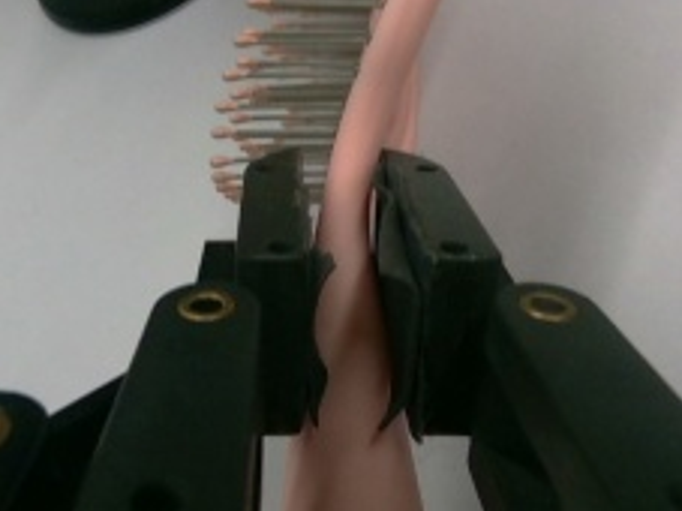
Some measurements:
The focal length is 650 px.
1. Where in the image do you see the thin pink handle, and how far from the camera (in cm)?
(356, 311), 9.2 cm
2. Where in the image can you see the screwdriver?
I can't find the screwdriver in this picture.
